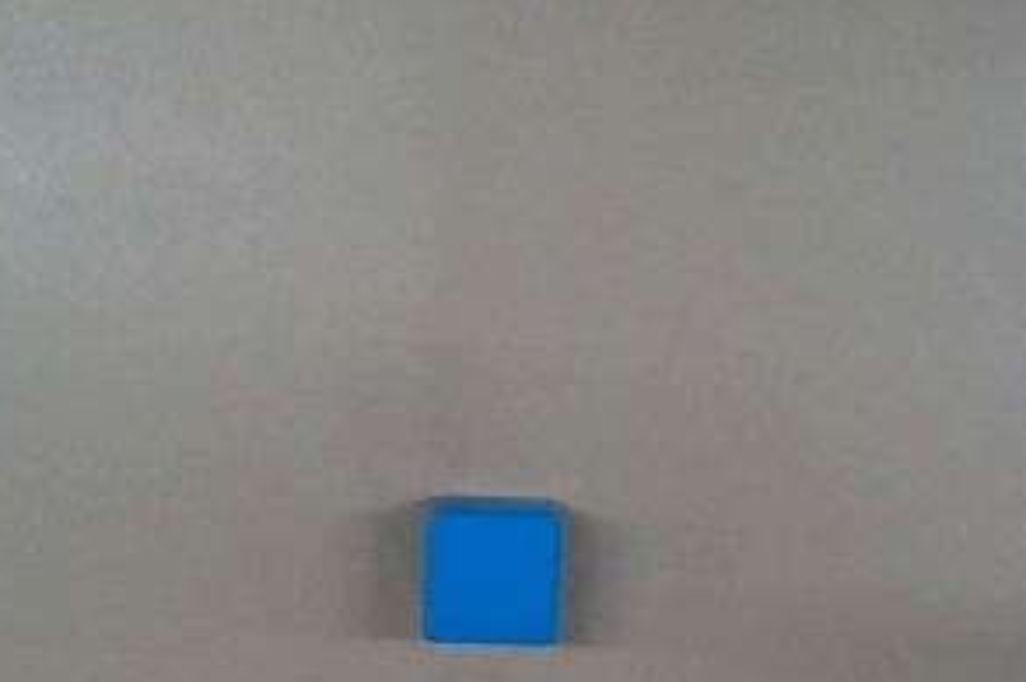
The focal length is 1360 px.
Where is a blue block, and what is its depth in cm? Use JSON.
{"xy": [491, 543], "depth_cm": 49.6}
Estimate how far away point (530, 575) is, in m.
0.498
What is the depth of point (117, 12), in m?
0.512
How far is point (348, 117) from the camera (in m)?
0.518
